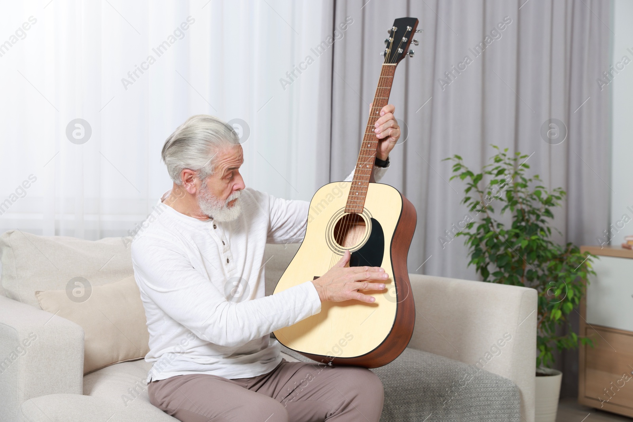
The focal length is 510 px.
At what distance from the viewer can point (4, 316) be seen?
1276mm

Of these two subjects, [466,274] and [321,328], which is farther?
[466,274]

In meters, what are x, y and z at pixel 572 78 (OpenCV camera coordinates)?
(1.55, -0.80, 3.09)

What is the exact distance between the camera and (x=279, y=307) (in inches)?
43.3

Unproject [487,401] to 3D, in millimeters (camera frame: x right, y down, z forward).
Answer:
(525, 587, 1569)

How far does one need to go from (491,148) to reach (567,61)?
755 mm

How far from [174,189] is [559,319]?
2.12 m

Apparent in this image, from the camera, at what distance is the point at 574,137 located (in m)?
3.08

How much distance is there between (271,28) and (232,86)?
0.34 m

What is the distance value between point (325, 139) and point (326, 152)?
0.07m

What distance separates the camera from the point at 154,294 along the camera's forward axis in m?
1.16

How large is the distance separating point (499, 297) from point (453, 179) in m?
1.13

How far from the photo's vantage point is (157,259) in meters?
1.15

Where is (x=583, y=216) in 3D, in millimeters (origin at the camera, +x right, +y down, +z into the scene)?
(1596, 31, 3047)

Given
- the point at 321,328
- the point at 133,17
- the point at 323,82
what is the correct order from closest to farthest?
the point at 321,328 < the point at 133,17 < the point at 323,82

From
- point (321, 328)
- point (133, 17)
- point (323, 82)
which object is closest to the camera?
point (321, 328)

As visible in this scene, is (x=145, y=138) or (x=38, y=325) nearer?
(x=38, y=325)

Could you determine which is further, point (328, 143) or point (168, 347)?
point (328, 143)

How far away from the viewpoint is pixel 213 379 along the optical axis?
1166 millimetres

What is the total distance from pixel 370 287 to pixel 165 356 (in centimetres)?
53

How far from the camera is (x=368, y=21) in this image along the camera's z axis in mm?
2525

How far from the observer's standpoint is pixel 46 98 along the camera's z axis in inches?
73.5

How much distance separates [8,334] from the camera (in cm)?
119
